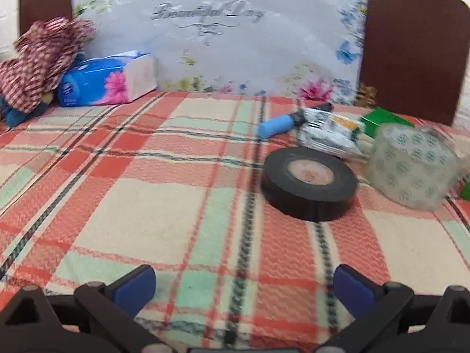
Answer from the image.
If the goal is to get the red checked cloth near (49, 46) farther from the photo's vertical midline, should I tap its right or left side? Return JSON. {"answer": "right"}
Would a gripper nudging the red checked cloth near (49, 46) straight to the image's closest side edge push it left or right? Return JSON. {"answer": "left"}
